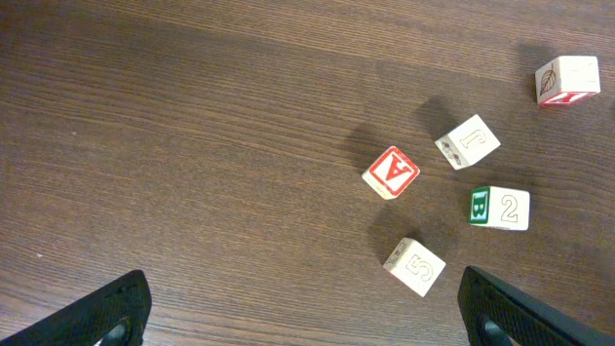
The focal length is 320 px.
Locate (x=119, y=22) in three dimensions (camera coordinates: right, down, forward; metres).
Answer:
(-0.179, -0.143, 0.298)

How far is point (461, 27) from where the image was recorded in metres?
0.30

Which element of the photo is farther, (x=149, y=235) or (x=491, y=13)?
(x=491, y=13)

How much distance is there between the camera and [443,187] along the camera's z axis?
0.27 meters

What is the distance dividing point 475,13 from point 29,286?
1.520ft

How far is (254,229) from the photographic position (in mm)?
267

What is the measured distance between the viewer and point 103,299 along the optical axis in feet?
0.24

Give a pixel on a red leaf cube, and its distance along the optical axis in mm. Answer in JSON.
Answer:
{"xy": [568, 80], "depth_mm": 254}

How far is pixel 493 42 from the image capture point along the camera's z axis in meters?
0.29

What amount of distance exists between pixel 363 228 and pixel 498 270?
11.8 cm

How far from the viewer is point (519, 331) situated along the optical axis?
0.226 ft

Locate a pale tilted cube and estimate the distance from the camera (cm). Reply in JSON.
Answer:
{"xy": [466, 141], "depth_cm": 24.7}

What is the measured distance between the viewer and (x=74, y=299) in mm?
258

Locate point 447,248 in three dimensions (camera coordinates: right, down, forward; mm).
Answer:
(118, 63, 265)

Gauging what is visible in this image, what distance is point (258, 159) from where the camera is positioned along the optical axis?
0.28m

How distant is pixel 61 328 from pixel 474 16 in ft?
1.19

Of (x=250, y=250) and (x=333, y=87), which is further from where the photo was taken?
(x=333, y=87)

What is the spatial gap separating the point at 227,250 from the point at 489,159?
0.787 feet
